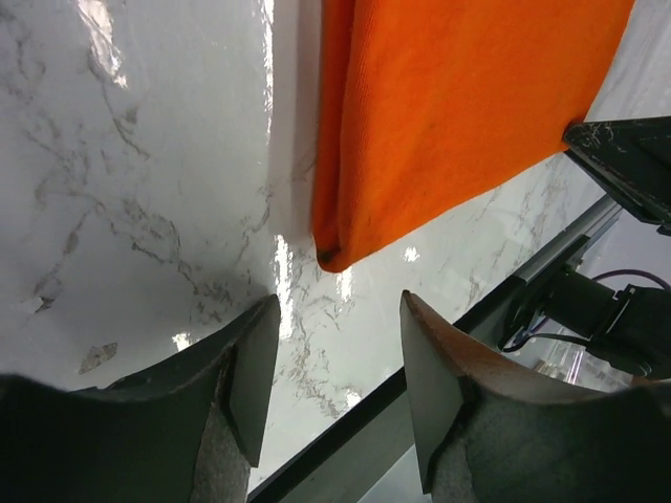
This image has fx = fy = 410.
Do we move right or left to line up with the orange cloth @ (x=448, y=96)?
right

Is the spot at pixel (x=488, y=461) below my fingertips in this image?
yes

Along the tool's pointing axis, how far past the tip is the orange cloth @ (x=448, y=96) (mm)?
about 54 millimeters

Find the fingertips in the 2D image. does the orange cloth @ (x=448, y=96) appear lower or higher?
higher

